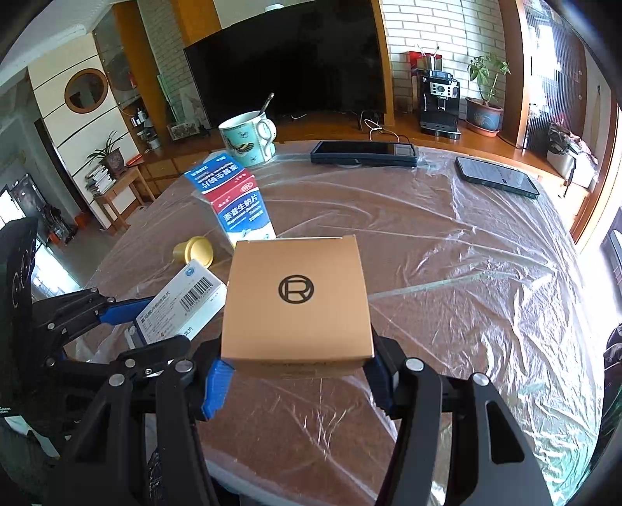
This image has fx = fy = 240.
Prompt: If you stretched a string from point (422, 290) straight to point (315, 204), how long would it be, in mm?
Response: 157mm

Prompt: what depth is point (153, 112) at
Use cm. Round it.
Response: 173cm

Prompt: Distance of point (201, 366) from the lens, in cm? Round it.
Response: 8cm

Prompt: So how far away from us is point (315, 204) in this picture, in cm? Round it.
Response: 28cm

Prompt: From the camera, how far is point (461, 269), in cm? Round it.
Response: 18cm

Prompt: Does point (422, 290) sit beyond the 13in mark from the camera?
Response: No

